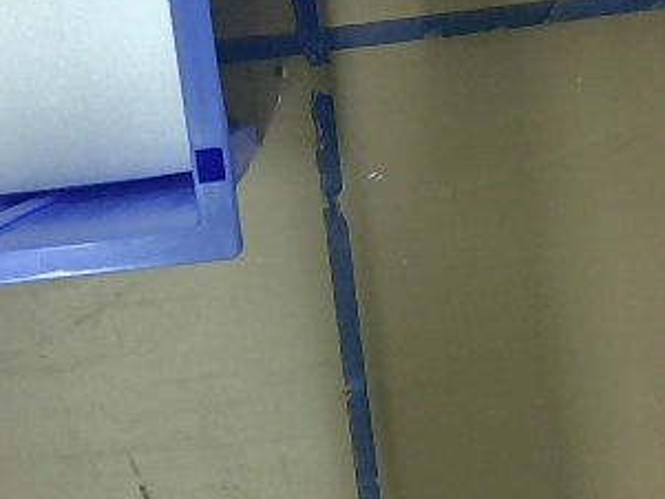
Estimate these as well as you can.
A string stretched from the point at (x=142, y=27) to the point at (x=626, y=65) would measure 20.6 centimeters.
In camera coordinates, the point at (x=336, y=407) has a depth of 46.7 centimeters.
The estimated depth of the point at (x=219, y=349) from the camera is 46.2 centimeters.
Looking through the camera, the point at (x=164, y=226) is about 32.6 centimeters away.
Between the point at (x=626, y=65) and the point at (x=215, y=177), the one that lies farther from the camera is the point at (x=626, y=65).
